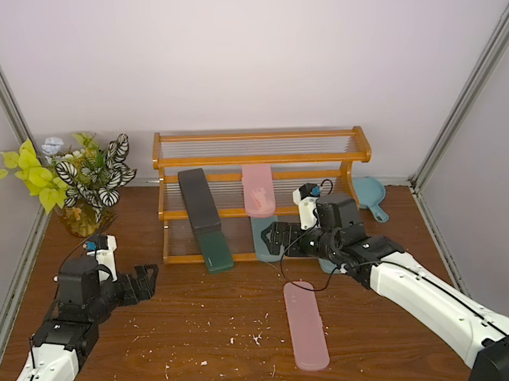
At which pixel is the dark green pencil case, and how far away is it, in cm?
(217, 254), 103.0 cm
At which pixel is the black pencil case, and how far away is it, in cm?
(204, 215), 94.2 cm
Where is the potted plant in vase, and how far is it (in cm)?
(78, 183), 88.0 cm
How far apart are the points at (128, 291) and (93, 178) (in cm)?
30.9
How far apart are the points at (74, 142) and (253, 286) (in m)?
0.591
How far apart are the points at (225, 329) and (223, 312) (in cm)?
4.5
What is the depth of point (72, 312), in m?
0.631
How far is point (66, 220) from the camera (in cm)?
107.0
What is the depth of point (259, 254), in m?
1.018
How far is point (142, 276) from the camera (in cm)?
74.0
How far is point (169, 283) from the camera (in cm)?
101.6
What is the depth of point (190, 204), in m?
0.952
